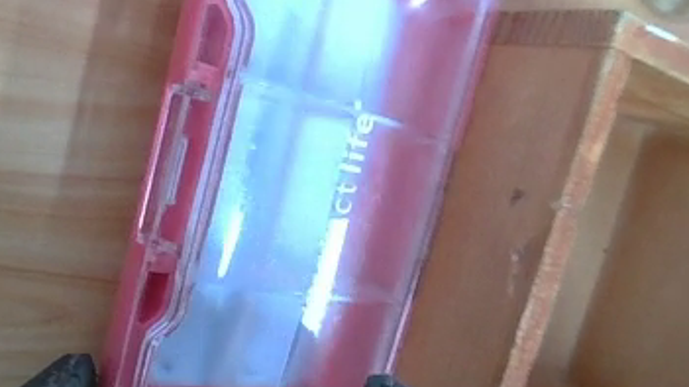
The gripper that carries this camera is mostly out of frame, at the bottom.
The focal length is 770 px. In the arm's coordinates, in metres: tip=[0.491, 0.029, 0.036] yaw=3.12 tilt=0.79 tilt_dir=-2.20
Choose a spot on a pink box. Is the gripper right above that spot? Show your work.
Pink box: at (338, 10)
Where the gripper would land: (221, 370)
Offset right in the image: about 0.024 m
Offset up in the image: about 0.070 m
Image right, in the arm's axes = (cos(yaw), sin(yaw)) = (cos(3.12), sin(3.12)) = (-1.000, 0.022)
Image up, in the arm's axes = (-sin(yaw), cos(yaw)) = (-0.022, -1.000)
Move = offset right * image right + offset up * image up = 0.024 * (-1.000, 0.022) + 0.070 * (-0.022, -1.000) = (-0.026, -0.069) m
New position = tip + move = (0.491, 0.029) + (-0.026, -0.069) = (0.465, -0.040) m
Distance to move = sqrt((-0.026)^2 + (-0.069)^2) = 0.074 m
Lined up (within 0.02 m)? 0.074 >= 0.02, so no
